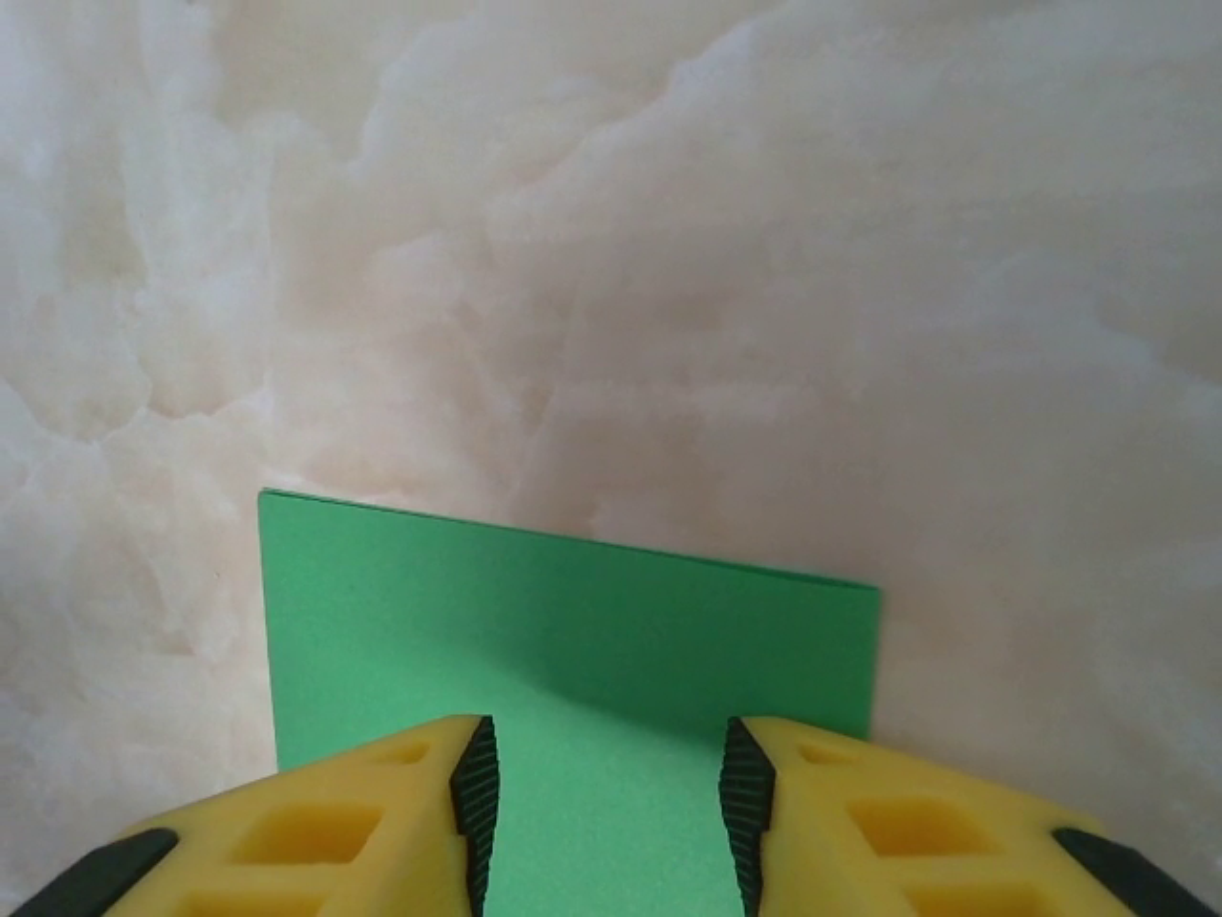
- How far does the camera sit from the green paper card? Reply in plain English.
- The green paper card sits about 99 millimeters away.
